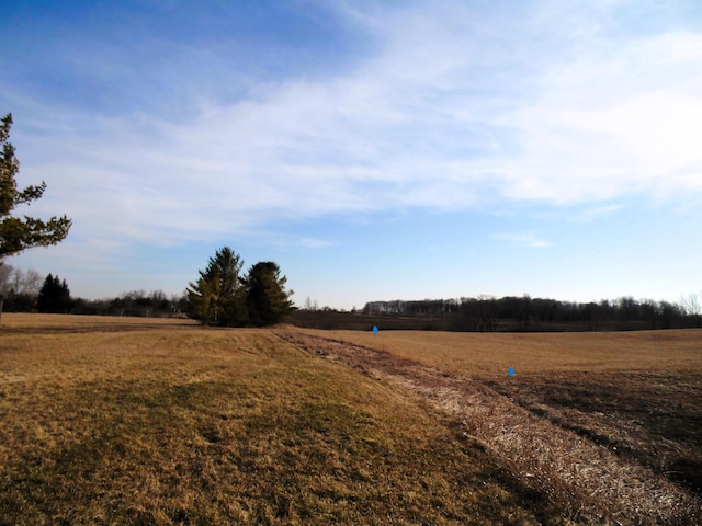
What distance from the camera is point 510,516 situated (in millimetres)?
5965

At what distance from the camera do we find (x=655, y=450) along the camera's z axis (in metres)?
8.32

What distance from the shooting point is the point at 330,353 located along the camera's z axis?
2048 cm

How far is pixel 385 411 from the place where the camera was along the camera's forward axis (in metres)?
10.6

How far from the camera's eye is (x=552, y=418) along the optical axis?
1076cm

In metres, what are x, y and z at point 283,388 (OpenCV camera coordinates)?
(-2.18, 4.06, 12.16)

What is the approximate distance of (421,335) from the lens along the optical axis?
4169 cm

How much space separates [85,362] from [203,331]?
1182 cm

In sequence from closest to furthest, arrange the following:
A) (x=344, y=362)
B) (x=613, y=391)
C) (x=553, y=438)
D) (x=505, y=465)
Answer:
(x=505, y=465) → (x=553, y=438) → (x=613, y=391) → (x=344, y=362)

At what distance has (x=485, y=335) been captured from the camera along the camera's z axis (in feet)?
151

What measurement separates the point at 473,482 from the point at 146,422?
717 centimetres

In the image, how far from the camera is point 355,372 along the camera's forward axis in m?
16.3

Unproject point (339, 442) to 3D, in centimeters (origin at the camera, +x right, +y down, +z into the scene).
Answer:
(-25, 390, 816)

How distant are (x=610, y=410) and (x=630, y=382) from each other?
3851mm

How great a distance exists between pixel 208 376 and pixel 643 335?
160ft

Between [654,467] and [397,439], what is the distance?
5.22m

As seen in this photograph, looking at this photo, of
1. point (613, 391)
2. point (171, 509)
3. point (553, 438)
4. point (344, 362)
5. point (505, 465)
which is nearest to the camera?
point (171, 509)

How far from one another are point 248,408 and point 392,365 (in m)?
10.2

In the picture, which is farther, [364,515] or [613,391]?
[613,391]

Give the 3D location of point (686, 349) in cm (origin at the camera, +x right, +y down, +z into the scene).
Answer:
(2803, 720, 3142)

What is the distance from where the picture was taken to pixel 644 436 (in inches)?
356

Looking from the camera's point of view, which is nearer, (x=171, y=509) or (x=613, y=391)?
(x=171, y=509)

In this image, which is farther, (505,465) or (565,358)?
(565,358)
